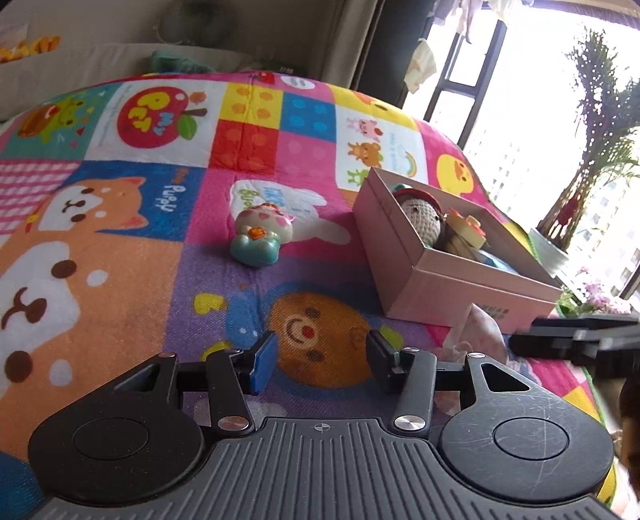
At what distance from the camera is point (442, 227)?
0.297 metres

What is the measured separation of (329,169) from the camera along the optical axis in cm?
46.7

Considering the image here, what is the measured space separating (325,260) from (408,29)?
1138 millimetres

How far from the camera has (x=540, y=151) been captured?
1.799 meters

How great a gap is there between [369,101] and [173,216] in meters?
0.495

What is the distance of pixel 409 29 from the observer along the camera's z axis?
0.868 metres

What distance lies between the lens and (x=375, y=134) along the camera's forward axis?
0.522m

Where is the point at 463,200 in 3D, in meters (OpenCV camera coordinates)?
(0.206, -0.093, 0.390)

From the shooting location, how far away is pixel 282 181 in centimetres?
41.2

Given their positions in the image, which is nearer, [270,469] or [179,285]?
[270,469]

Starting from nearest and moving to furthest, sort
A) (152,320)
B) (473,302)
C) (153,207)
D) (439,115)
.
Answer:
(152,320) < (473,302) < (153,207) < (439,115)

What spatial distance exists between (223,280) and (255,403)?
0.101m

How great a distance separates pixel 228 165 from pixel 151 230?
0.204 m

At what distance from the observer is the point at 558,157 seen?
1644 millimetres

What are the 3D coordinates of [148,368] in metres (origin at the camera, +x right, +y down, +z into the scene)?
(-0.053, 0.032, 0.077)

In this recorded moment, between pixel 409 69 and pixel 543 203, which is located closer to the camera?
pixel 409 69

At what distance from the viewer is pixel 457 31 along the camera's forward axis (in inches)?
72.81

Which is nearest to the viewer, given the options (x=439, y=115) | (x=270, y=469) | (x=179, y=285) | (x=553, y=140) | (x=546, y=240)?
(x=270, y=469)

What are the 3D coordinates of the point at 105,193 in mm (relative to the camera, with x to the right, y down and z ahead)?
(-236, -78, 258)

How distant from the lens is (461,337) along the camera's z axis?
0.534ft

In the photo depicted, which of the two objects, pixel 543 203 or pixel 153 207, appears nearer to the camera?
pixel 153 207

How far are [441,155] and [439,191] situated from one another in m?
0.266

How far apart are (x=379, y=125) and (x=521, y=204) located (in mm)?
2170
